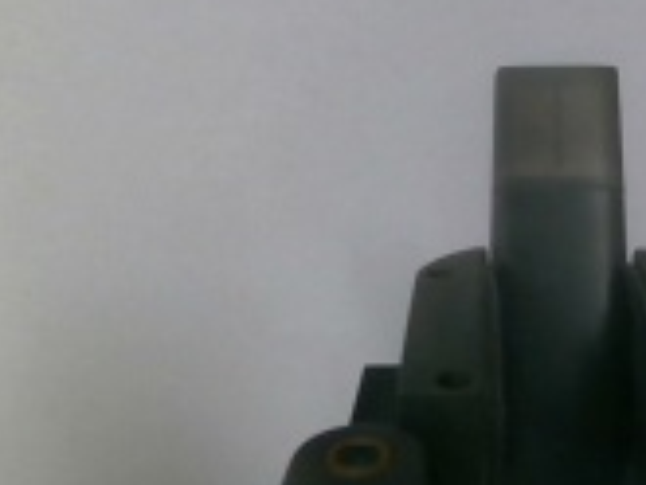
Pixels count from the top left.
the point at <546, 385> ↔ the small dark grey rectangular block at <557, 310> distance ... 0.8 cm
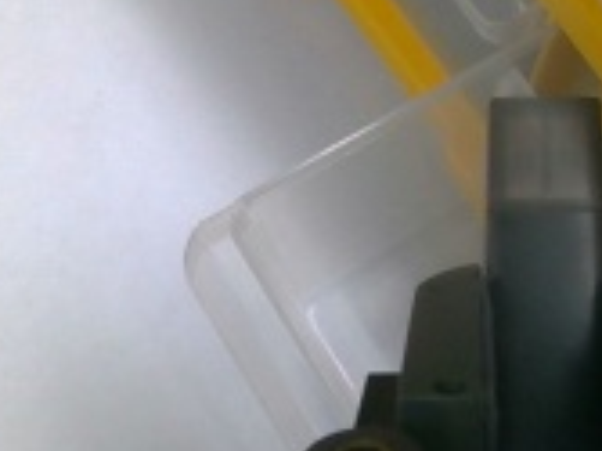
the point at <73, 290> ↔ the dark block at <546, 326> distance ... 20.0 cm
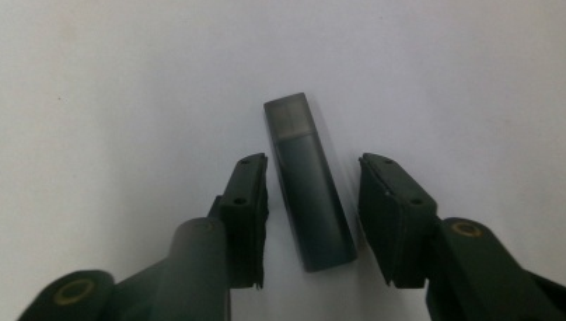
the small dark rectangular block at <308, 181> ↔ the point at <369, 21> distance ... 6.8 cm
